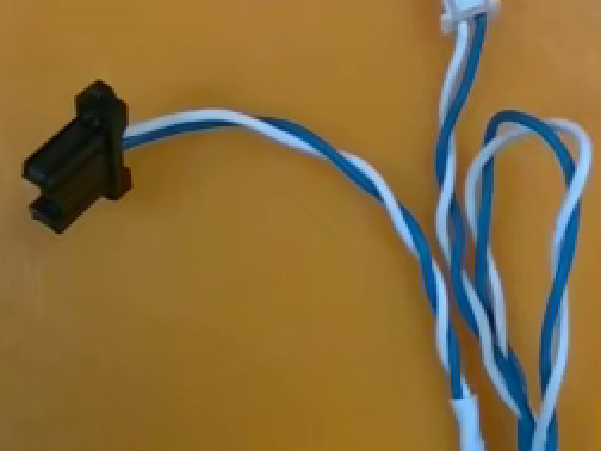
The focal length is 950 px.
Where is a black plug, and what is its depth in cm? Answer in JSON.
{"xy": [87, 161], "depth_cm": 8.8}
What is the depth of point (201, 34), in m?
0.097
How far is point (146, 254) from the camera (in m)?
0.099
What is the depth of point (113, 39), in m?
0.097
